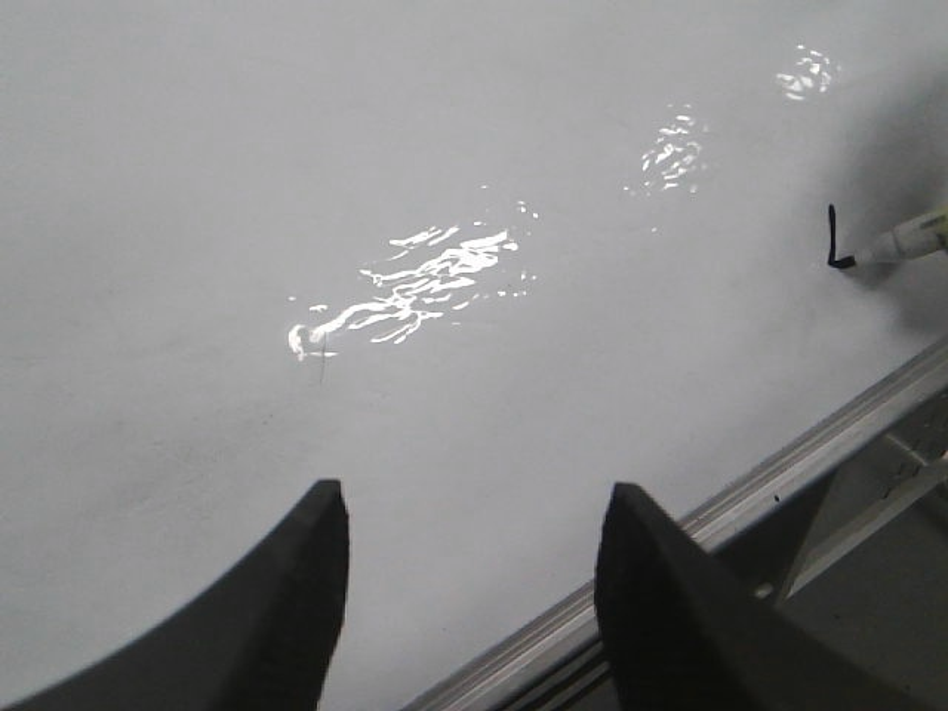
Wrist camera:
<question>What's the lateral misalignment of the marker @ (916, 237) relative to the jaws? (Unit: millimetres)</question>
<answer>Measured left/right from the fingertips, the marker @ (916, 237) sits 178 mm right.</answer>
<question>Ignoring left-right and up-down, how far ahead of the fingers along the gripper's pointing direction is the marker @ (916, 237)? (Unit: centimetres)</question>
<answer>Along where the gripper points, the separation between its tips and the marker @ (916, 237) is 18.6 cm.</answer>
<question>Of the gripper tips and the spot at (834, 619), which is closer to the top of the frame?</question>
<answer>The gripper tips are nearer the top of the frame than the spot at (834, 619).</answer>
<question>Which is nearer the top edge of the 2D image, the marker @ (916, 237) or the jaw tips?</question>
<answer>The marker @ (916, 237) is closer to the top edge than the jaw tips.</answer>
